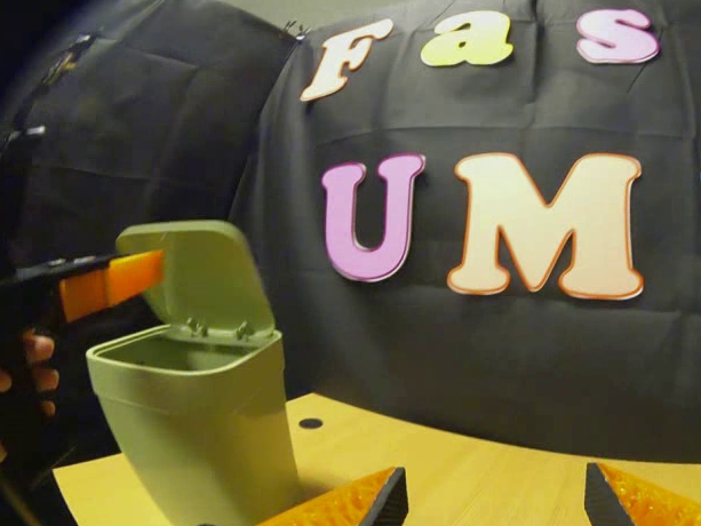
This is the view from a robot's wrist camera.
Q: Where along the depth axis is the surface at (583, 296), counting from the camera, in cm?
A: 53.1 centimetres
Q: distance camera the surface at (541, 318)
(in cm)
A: 57.5 centimetres
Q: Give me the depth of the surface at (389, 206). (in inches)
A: 31.4 inches
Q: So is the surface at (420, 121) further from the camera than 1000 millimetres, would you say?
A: No
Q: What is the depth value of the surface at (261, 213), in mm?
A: 1047 millimetres
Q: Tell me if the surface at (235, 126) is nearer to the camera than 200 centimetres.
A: Yes
